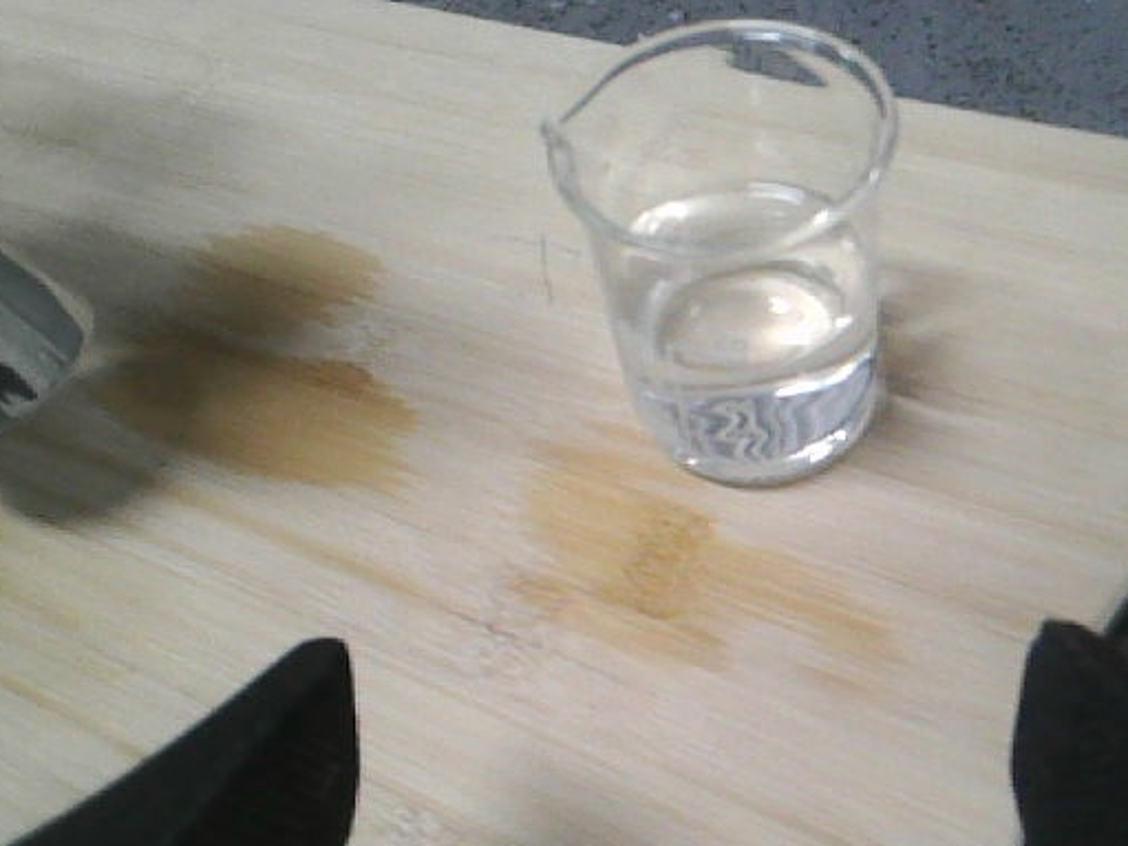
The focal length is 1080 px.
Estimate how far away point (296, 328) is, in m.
0.223
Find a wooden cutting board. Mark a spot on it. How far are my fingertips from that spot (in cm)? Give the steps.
Where the fingertips would meet: pixel (705, 708), depth ≈ 11.7 cm
Wooden cutting board: pixel (687, 723), depth ≈ 16.2 cm
Forward = object depth - fingertip depth = 16.2 - 11.7 = 4.5 cm
Right of the fingertips ≈ -0.2 cm
Down from the fingertips ≈ 1.5 cm
Distance = sqrt(forward^2 + right^2 + down^2) = sqrt(4.5^2 + (-0.2)^2 + 1.5^2) = 4.7 cm
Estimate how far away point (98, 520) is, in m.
0.198
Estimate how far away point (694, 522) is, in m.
0.184
